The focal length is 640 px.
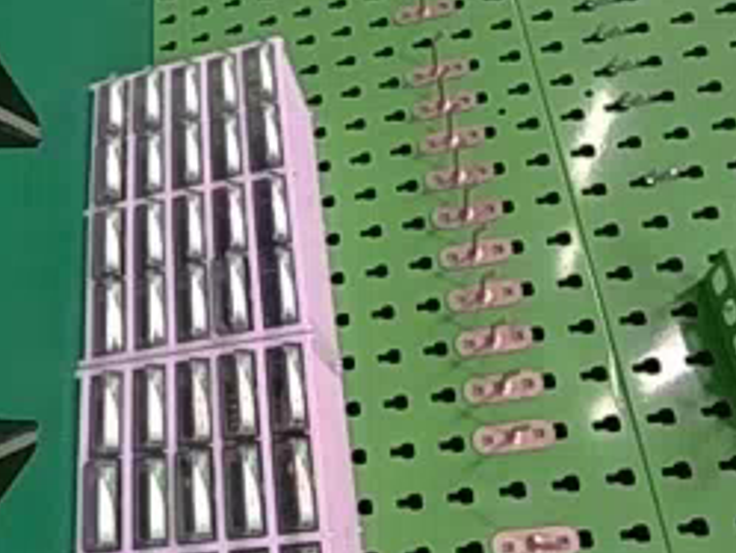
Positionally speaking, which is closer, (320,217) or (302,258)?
(302,258)

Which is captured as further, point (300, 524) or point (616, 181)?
point (616, 181)

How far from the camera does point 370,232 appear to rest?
756mm

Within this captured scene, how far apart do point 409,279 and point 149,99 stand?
34.2cm

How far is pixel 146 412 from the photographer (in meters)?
0.54

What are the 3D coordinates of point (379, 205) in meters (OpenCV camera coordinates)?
(0.012, -0.083, 0.758)

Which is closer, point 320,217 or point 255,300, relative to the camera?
point 255,300

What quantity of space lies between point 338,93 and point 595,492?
0.55 meters

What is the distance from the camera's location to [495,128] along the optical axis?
2.529 feet

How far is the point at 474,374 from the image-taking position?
2.207 feet

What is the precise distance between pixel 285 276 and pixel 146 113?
0.25m

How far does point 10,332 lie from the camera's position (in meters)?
0.49

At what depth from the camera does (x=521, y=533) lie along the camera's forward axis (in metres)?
0.61

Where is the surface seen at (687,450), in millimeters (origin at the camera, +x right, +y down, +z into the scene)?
(296, 163, 620)

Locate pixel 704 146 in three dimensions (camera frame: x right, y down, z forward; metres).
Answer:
(0.363, -0.141, 0.725)

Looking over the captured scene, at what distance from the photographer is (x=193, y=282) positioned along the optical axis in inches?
22.92

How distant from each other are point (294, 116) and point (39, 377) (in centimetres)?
36.2

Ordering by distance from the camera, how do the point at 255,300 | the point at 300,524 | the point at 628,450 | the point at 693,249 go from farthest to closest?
the point at 693,249, the point at 628,450, the point at 255,300, the point at 300,524

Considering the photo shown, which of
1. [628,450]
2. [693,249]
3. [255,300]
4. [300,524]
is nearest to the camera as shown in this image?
[300,524]

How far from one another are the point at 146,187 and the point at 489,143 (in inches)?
15.53

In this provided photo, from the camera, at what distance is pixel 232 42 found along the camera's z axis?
0.88 metres

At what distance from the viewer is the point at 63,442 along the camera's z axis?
0.53 metres

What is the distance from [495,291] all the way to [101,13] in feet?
1.88
